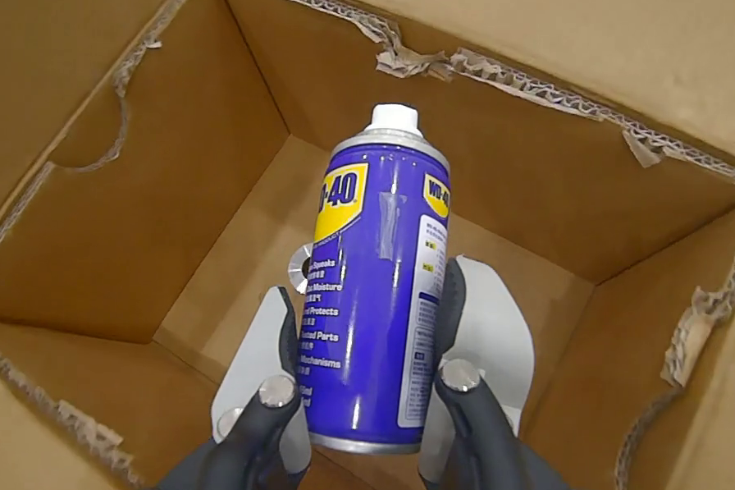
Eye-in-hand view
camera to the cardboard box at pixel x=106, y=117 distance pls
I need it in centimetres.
about 20.0 cm
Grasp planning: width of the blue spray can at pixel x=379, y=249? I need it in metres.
about 0.039 m
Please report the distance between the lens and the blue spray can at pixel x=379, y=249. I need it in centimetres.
about 10.9 cm
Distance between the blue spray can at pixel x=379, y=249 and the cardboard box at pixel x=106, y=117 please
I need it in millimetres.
about 185 mm
